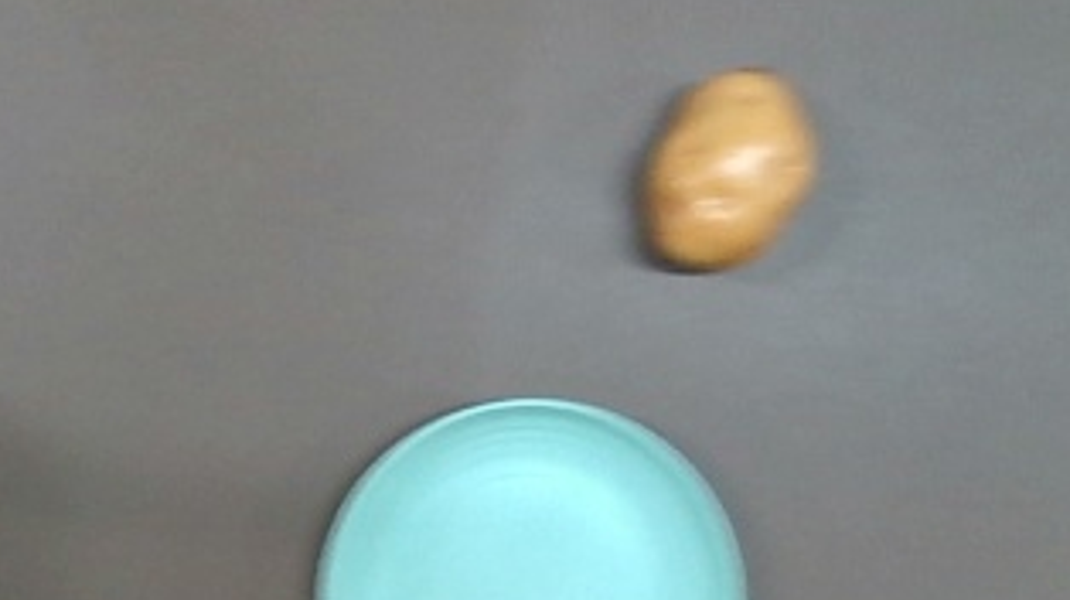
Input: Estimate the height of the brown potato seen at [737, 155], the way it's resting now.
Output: 0.049 m
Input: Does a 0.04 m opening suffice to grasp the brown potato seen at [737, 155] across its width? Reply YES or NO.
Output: NO
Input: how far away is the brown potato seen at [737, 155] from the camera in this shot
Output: 0.584 m
